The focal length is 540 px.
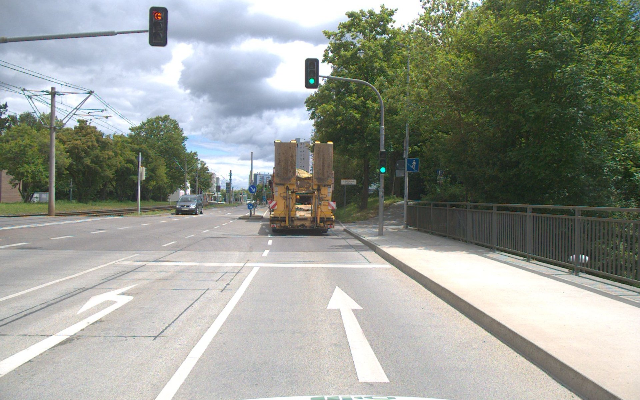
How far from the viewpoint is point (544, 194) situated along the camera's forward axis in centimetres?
1751

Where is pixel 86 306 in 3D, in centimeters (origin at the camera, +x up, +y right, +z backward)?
(-147, -336, -758)

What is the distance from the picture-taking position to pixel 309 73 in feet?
64.2

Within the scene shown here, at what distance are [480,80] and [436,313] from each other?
1083 centimetres

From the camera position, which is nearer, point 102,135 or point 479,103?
point 479,103

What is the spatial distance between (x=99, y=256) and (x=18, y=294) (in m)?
5.11

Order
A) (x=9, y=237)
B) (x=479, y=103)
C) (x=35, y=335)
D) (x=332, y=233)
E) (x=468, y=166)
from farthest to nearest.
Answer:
(x=332, y=233) > (x=468, y=166) > (x=9, y=237) > (x=479, y=103) > (x=35, y=335)

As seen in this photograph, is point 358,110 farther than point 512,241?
Yes

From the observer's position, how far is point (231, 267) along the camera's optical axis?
11.8 meters

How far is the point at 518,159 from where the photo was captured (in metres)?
16.9

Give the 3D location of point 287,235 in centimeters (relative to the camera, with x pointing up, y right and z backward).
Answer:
(-143, -146, -2077)

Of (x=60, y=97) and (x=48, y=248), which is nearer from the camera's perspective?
(x=48, y=248)

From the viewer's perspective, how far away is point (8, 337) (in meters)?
5.87

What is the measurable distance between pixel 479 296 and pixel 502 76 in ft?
30.3

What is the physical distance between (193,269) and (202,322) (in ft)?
16.4

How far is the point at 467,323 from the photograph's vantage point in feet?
21.7

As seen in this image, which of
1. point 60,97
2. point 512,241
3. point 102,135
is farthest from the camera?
point 102,135

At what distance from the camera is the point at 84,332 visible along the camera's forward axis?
20.0ft

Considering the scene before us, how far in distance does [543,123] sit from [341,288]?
38.3 feet

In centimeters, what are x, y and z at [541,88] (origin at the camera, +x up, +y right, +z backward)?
(331, 691, -1721)

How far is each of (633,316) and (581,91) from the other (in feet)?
31.5

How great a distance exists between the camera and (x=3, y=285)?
30.0ft

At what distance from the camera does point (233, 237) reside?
1951 centimetres
